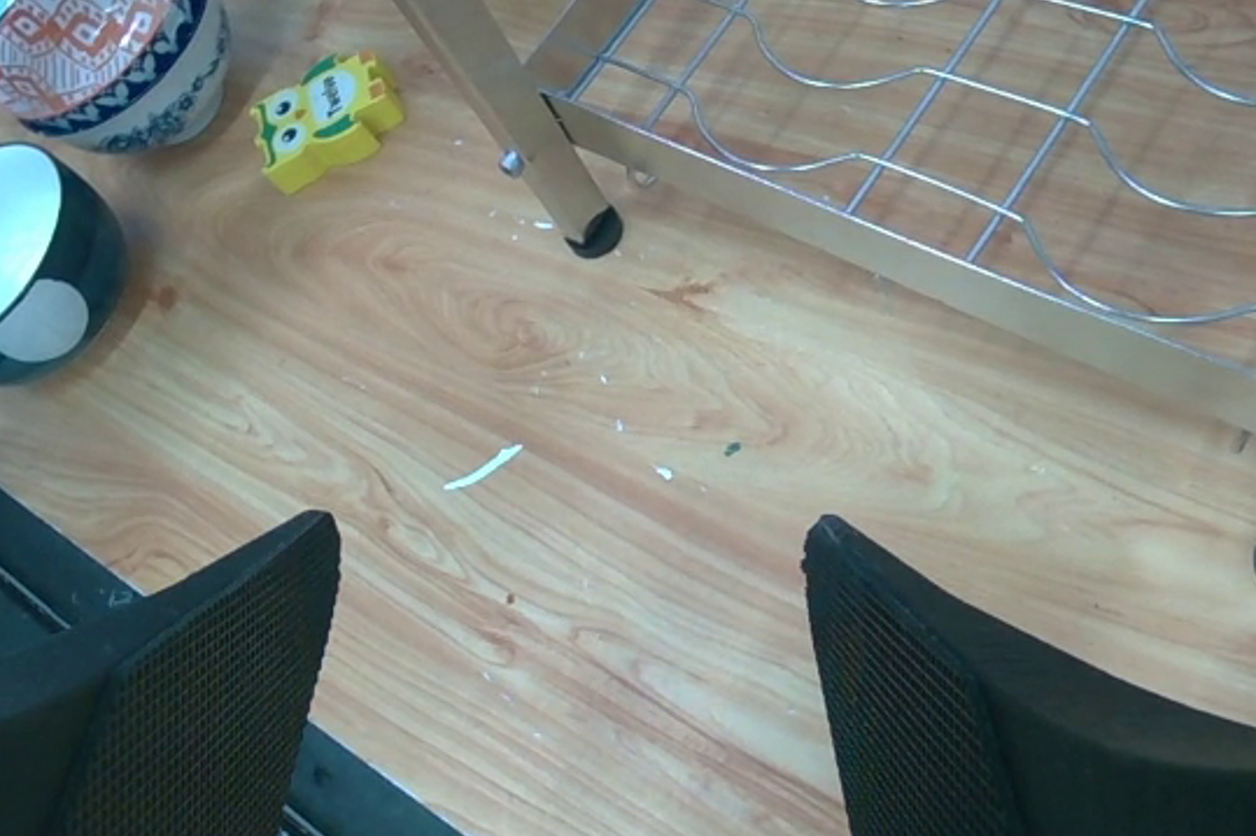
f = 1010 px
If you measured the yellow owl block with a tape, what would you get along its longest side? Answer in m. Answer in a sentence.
The estimate for the length of the yellow owl block is 0.070 m.

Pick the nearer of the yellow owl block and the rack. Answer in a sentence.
Looking at the yellow owl block and the rack, the camera sits closer to the rack.

